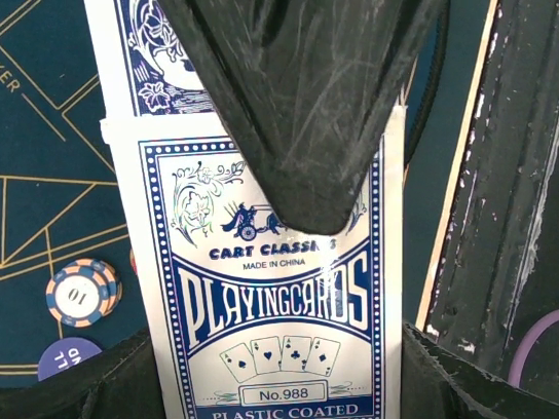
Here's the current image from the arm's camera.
Please check if the orange-striped chip's width goes beyond 2 cm. True or false? true
Of the two, the blue-and-white playing card box and the orange-striped chip, which one is farther back? the orange-striped chip
